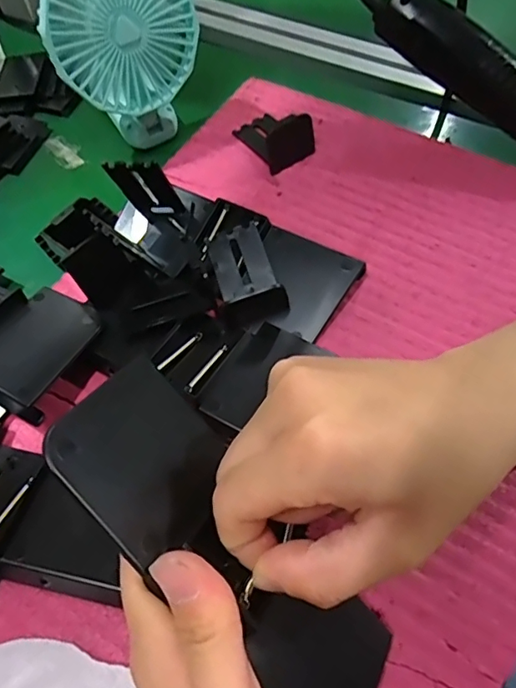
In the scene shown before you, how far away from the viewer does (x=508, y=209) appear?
347 millimetres

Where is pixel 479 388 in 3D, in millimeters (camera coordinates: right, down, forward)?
(82, 16, 189)

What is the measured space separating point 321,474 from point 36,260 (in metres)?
0.292

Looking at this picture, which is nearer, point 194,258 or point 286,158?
point 194,258

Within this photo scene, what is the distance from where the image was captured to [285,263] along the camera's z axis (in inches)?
12.75

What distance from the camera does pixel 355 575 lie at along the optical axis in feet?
0.536

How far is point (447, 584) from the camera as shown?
0.790 feet

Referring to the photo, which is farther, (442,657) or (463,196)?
(463,196)

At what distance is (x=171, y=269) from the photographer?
1.037ft

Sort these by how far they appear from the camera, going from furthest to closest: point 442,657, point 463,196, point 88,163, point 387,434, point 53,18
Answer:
point 88,163 → point 463,196 → point 53,18 → point 442,657 → point 387,434

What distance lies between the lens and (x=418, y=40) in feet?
1.102

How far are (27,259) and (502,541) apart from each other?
342 millimetres

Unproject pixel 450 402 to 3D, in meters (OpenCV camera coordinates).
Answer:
(0.067, 0.021, 0.179)

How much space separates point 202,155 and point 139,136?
52 mm

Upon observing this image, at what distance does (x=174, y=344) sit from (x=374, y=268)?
0.137 meters

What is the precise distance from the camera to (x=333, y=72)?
0.440 m

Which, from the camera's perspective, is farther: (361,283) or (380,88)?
(380,88)

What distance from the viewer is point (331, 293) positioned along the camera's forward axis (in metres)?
0.316

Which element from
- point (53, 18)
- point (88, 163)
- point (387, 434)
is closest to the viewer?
point (387, 434)

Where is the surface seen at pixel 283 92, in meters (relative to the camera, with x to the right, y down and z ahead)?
(0.020, -0.201, 0.414)

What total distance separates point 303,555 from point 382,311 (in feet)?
0.604

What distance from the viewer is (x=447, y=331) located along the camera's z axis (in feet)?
1.002

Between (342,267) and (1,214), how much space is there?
259mm
